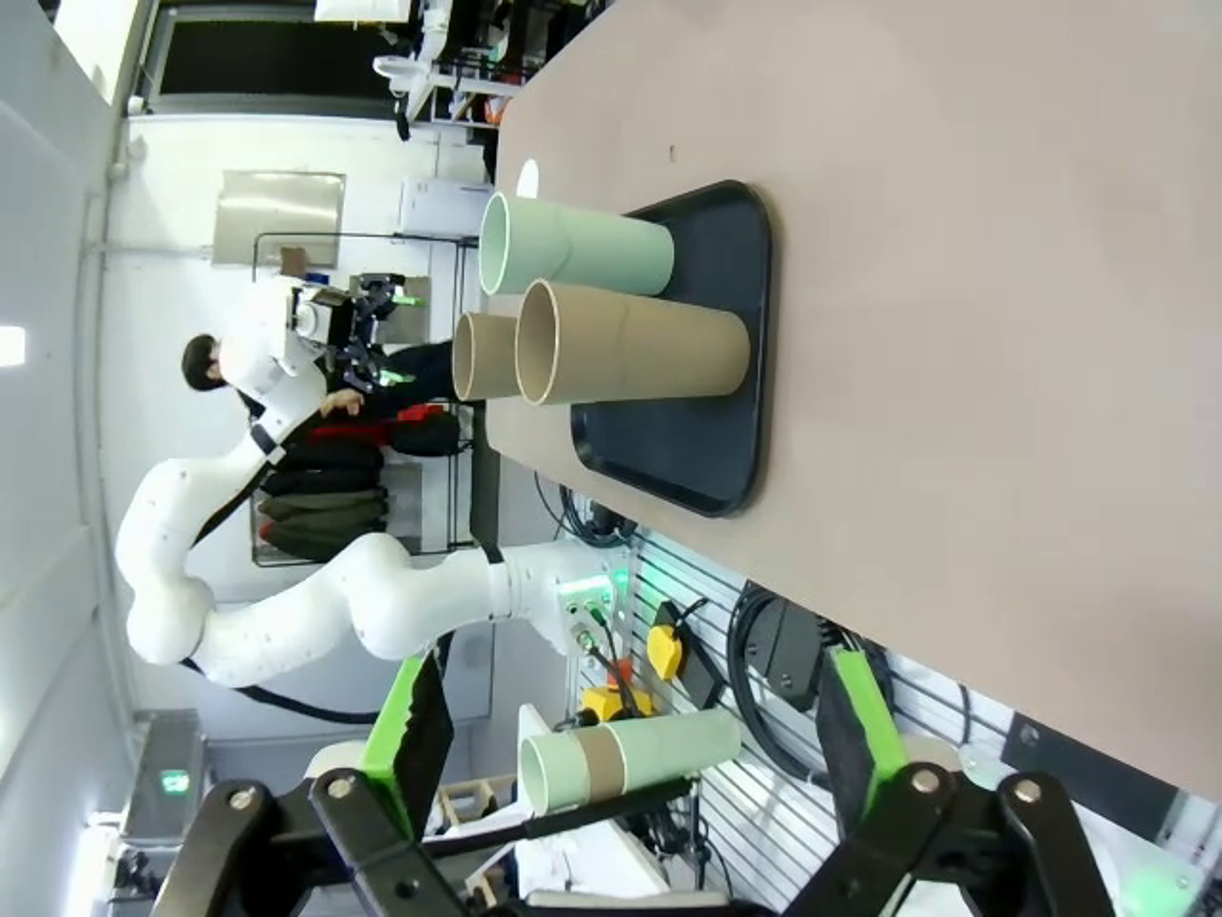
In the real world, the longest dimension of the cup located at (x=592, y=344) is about 6.8 in.
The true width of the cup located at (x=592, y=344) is 2.8 in.
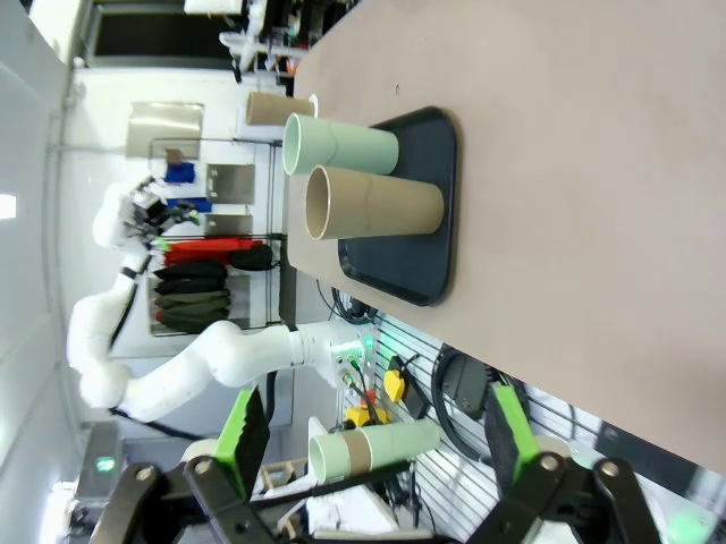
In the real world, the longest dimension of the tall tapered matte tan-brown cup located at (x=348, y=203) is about 6.7 in.
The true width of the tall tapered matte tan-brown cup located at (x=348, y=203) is 2.8 in.
